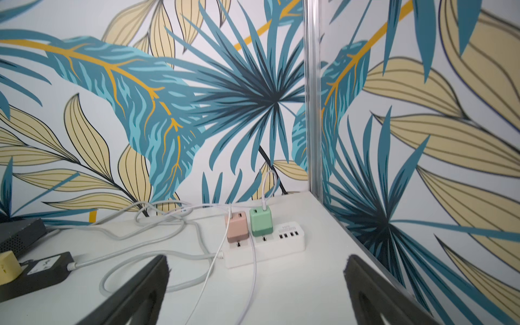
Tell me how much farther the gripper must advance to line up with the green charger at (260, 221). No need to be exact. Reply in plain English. The green charger at (260, 221) is 0.20 m ahead.
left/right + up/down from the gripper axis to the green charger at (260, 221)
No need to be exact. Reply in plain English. Go 0.01 m right and 0.17 m down.
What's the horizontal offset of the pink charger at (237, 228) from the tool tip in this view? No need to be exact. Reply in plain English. That's 0.04 m left.
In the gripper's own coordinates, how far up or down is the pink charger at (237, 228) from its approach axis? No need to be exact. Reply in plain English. You'd move 0.17 m down.
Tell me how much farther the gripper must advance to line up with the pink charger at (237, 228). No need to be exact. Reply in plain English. 0.19 m or so.
